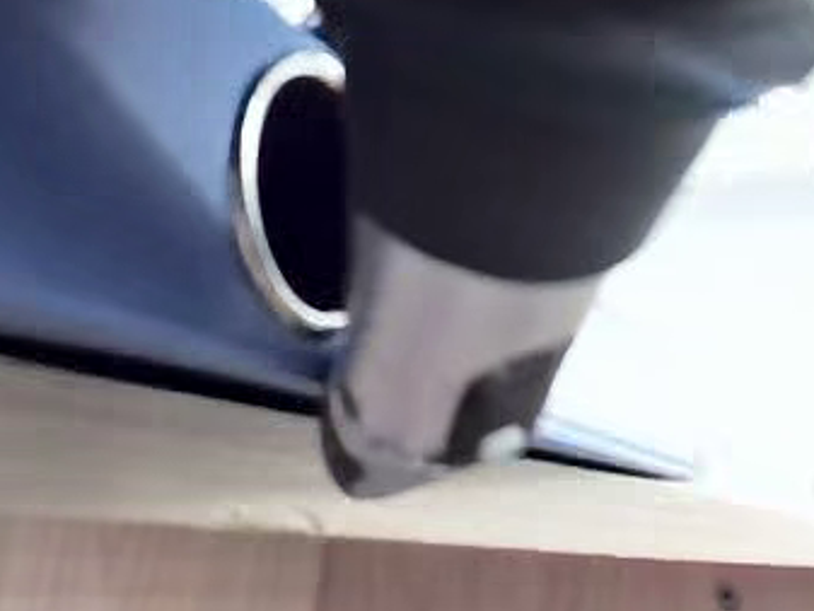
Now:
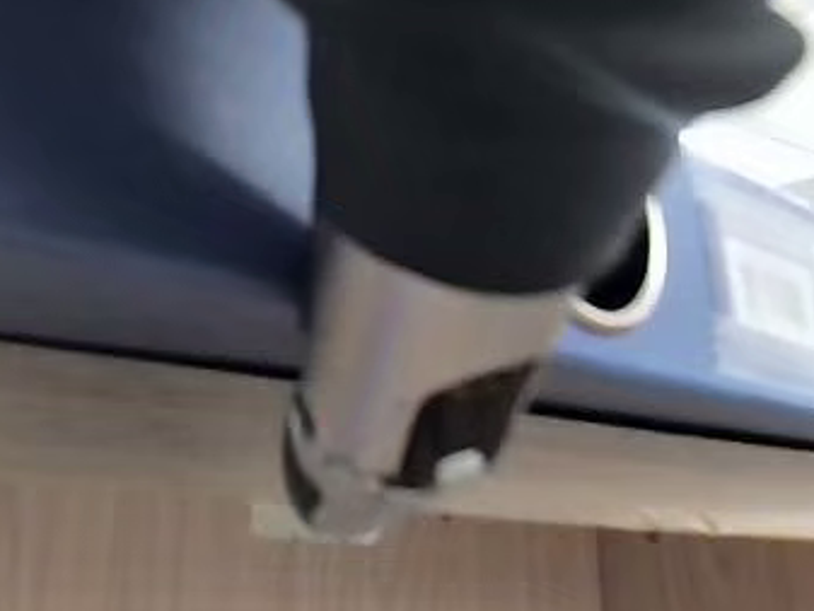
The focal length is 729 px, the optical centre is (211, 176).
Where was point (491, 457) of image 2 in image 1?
on the gripper
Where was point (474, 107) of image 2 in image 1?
on the gripper
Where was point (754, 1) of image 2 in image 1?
on the gripper
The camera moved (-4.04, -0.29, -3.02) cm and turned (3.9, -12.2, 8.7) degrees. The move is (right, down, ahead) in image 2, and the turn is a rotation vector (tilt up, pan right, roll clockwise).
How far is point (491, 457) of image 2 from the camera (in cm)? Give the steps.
In image 1: it moves with the camera, so can't triangulate
Depth by eye ≈ 8.8 cm
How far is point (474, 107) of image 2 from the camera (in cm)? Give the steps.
In image 1: it moves with the camera, so can't triangulate
Depth by eye ≈ 6.0 cm
